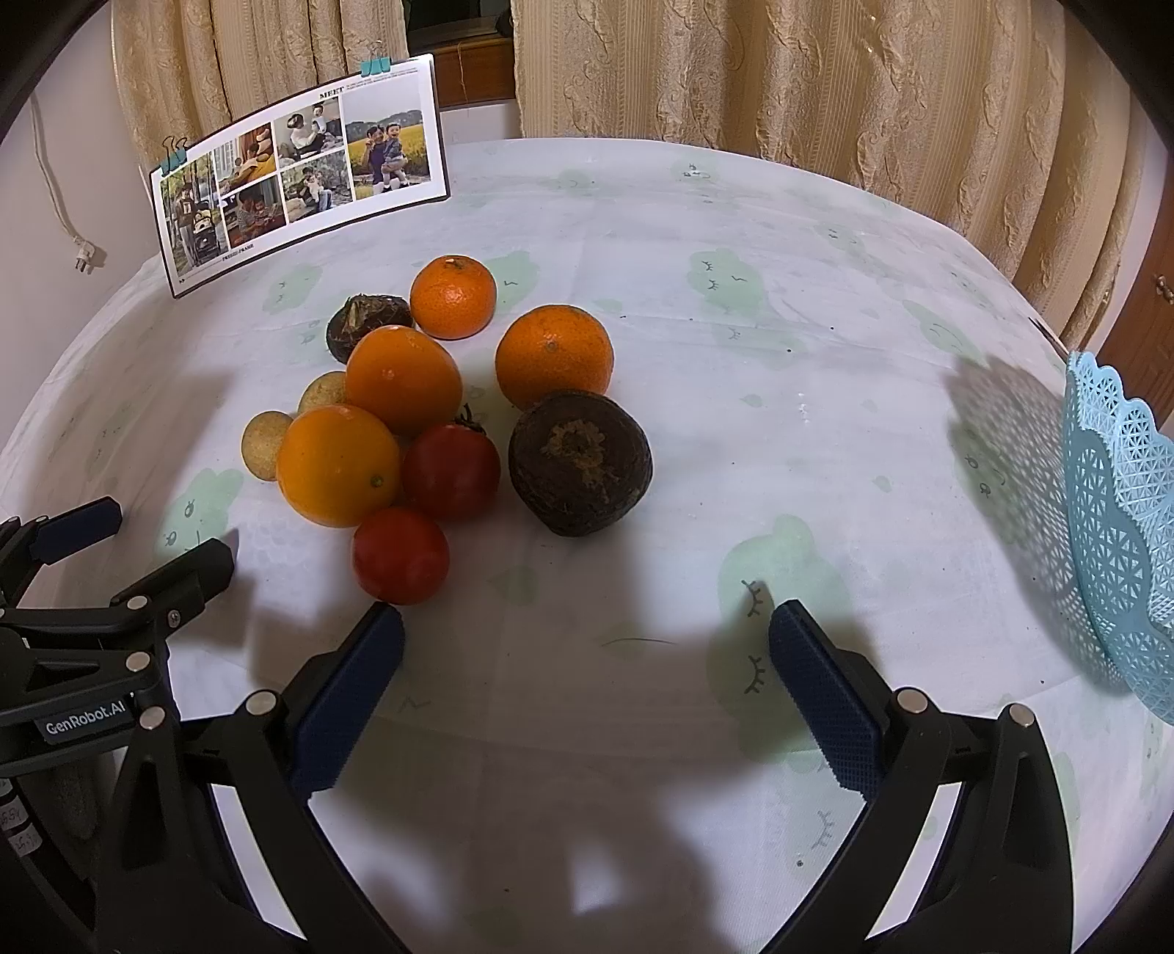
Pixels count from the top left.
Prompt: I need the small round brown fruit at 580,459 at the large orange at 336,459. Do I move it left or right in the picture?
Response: Left

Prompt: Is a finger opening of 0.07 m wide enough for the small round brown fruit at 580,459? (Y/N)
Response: Y

